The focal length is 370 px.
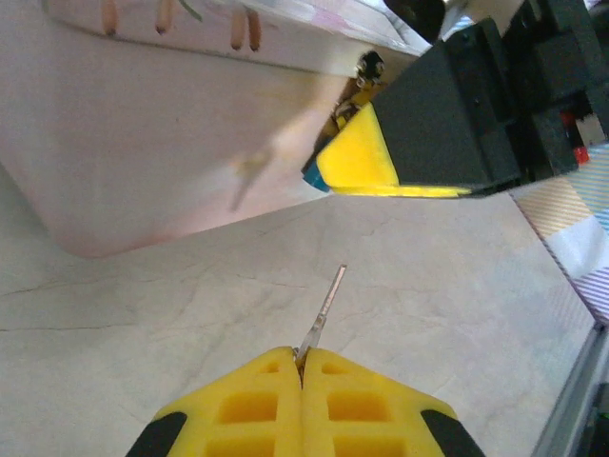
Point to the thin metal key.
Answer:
(325, 303)

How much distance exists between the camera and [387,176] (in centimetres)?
14.8

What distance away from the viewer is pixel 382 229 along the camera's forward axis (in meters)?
0.37

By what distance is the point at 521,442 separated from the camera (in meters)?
0.33

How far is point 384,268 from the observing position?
1.117 ft

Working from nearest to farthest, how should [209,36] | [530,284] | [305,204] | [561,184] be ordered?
[209,36], [305,204], [530,284], [561,184]

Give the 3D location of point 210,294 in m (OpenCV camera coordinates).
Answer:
(-0.053, 0.039, 0.225)

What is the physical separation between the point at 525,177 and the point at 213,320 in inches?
6.77

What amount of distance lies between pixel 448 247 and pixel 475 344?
0.12 m

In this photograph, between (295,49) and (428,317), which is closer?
(295,49)

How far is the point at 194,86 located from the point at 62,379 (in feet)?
0.46

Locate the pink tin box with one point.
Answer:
(143,143)

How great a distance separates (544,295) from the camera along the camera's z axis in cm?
53.4

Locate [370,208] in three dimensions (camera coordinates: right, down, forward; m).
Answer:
(0.072, -0.022, 0.377)

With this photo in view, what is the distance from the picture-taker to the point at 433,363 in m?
0.31

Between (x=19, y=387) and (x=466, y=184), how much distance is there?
19.4cm

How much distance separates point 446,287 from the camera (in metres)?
0.39

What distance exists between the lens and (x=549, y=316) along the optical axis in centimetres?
50.7

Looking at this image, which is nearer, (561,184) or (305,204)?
(305,204)
